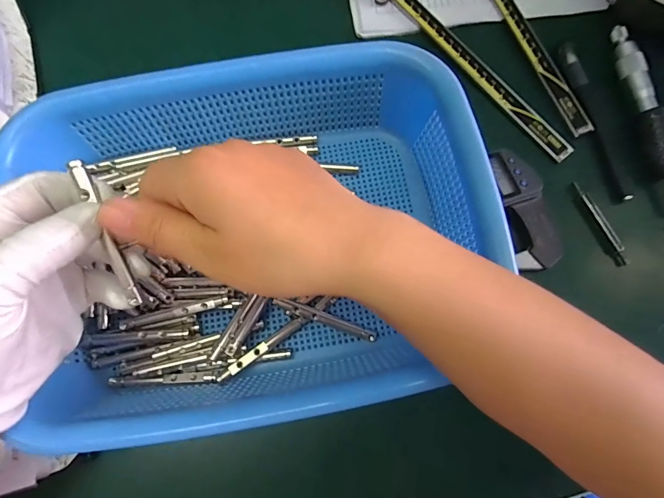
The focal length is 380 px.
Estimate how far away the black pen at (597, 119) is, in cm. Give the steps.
Edges: (564, 43), (627, 200)
Real size across the line of sight ≈ 13.2 cm
Apparent size = √((627 − 564)² + (200 − 43)²) = 169 px
Depth = focal length × real size ÷ apparent size = 380 × 13.2 ÷ 169 = 29.7 cm
